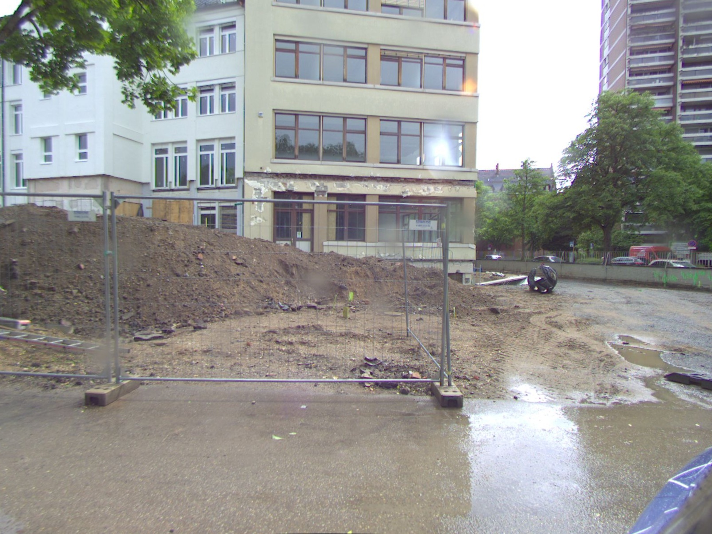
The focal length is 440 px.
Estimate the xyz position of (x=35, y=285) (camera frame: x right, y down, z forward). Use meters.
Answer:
(-6.42, 0.34, 8.45)

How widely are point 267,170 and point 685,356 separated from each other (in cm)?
1961

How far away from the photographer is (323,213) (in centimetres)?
2396

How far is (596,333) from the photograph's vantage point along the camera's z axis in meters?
9.39

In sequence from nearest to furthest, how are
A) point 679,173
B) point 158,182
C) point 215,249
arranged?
point 215,249
point 679,173
point 158,182

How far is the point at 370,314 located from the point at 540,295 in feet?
30.8

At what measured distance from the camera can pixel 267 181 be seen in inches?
914

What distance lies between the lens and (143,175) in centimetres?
3071

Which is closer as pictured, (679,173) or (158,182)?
(679,173)

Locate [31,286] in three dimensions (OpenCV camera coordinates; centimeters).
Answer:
(-646, 38, 840)

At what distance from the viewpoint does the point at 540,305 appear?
45.2 feet

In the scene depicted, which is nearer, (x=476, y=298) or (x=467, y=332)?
(x=467, y=332)

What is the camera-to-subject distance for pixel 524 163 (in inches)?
1696

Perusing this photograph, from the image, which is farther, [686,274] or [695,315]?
[686,274]

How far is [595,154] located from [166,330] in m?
35.9

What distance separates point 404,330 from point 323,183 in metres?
16.4

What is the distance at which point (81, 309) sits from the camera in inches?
322

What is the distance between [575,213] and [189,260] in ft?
94.7

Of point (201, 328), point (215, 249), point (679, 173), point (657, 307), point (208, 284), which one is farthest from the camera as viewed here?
point (679, 173)

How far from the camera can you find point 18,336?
19.3 ft

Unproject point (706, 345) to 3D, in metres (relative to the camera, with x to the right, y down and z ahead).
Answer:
(6.49, 1.40, 8.66)

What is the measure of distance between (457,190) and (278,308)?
1764 cm

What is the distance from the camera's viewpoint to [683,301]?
1627 centimetres
